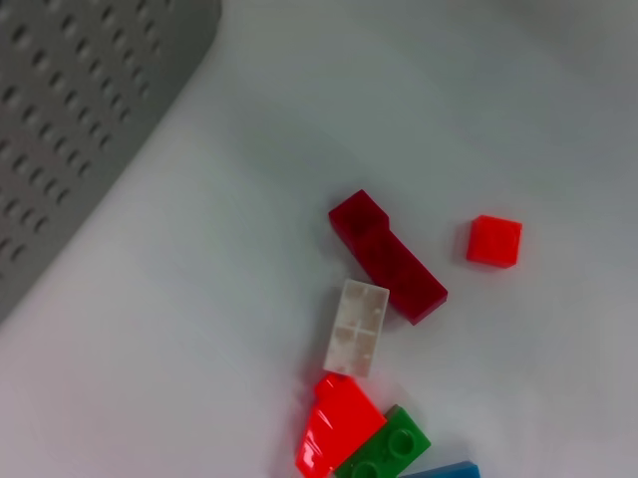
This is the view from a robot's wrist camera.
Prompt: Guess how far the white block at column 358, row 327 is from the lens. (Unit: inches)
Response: 8.1

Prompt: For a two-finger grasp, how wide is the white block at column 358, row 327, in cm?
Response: 1.6

